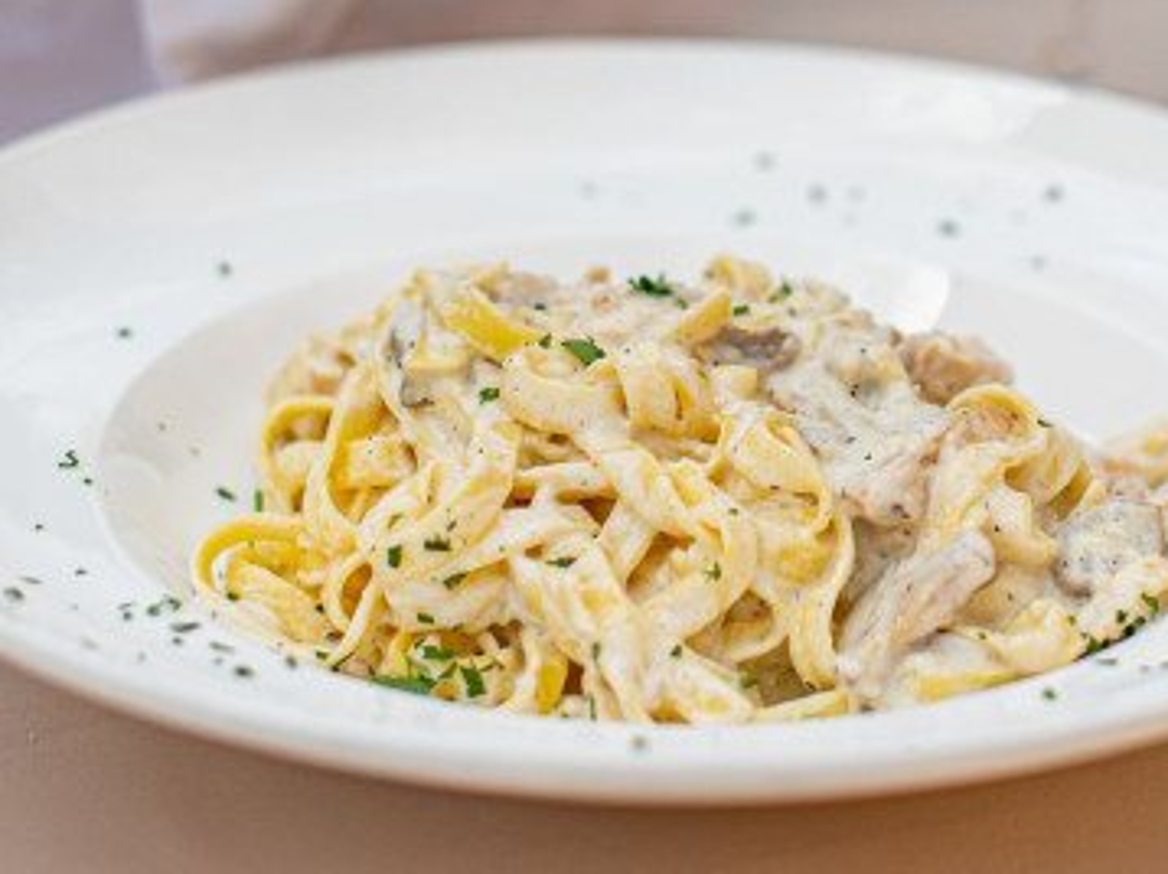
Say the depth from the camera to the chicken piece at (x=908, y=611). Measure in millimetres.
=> 619 millimetres
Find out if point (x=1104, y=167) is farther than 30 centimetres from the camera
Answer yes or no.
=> yes
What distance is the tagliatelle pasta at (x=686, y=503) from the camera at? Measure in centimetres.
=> 63.5 centimetres
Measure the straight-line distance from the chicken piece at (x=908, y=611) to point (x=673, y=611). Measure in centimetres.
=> 3.8 centimetres
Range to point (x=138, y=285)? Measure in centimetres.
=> 71.2 centimetres
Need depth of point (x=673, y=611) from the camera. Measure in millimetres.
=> 621 millimetres
